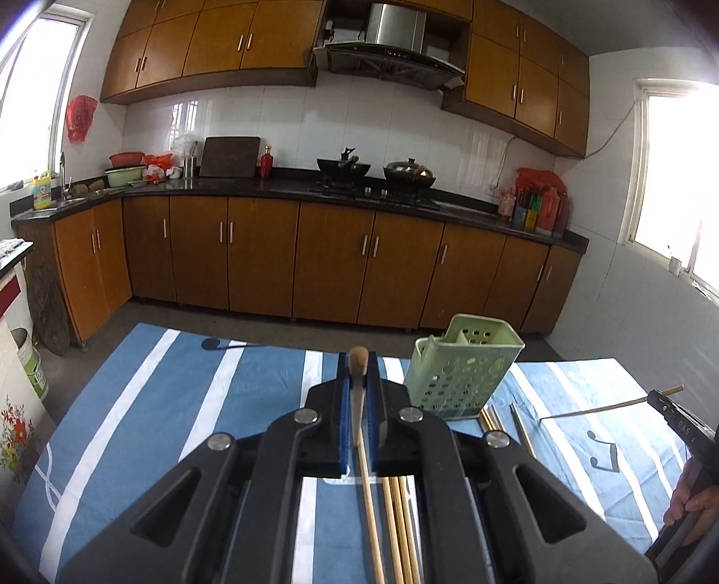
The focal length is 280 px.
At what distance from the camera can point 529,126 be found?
1.370 m

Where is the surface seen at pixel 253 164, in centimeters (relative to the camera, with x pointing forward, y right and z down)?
(165.7, -71.5, -86.5)

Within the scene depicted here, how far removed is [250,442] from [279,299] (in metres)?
1.545

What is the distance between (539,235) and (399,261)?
1004 mm

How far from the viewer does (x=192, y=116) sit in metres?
1.498

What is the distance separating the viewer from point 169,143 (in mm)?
1556

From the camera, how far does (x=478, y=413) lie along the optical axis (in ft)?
1.225

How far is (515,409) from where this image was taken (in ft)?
1.288

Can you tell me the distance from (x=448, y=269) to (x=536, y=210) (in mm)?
973

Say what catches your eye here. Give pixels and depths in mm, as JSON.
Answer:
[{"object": "green perforated holder", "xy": [458, 368], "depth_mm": 312}]

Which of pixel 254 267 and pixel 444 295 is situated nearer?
pixel 254 267

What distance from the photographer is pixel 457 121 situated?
1.679 m

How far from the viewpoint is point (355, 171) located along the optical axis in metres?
1.449

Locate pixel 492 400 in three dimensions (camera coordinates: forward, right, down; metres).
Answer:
(0.411, 0.225, 0.184)

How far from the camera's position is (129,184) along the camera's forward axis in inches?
53.12

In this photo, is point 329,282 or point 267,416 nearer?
point 267,416

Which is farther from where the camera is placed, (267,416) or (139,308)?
(139,308)

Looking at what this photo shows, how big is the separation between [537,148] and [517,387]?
2.239 meters
